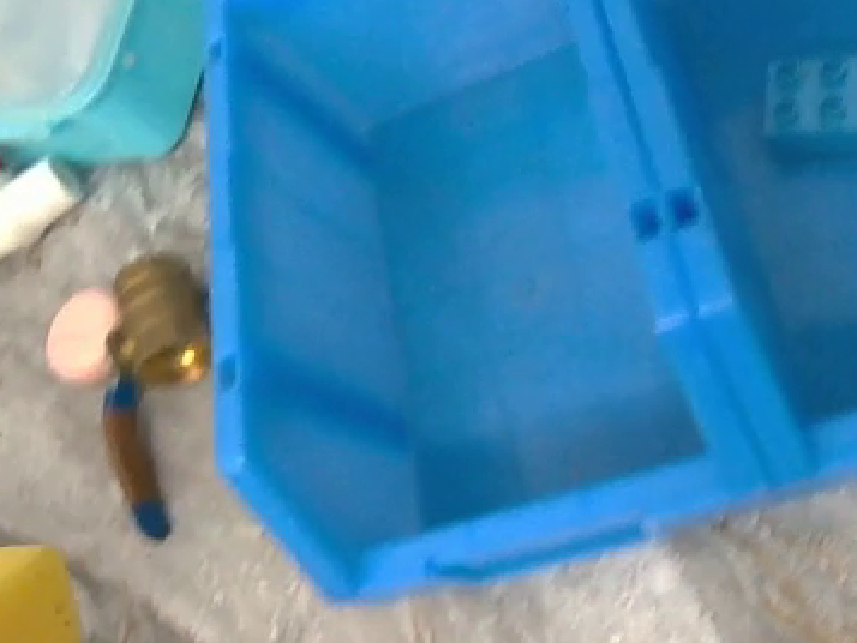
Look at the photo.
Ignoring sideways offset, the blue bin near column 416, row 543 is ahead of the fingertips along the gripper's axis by 165 mm.
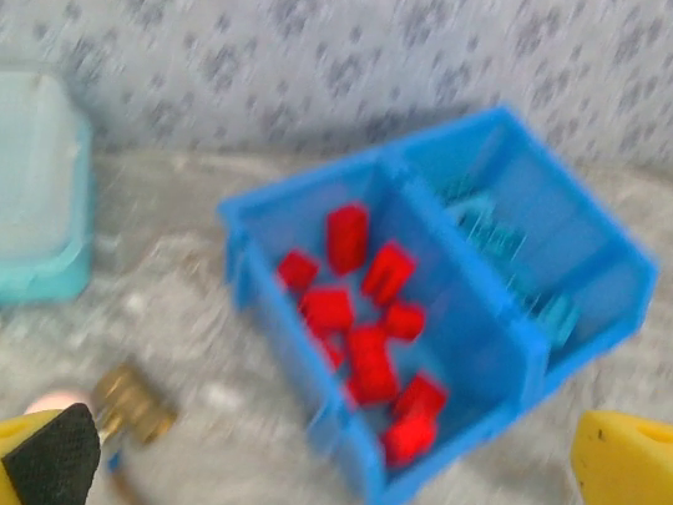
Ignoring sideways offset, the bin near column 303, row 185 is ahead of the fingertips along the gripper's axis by 295 mm.
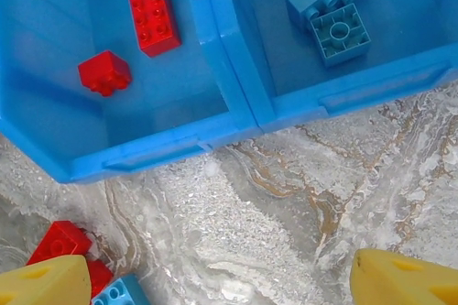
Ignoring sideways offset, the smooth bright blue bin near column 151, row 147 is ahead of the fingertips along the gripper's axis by 147 mm.
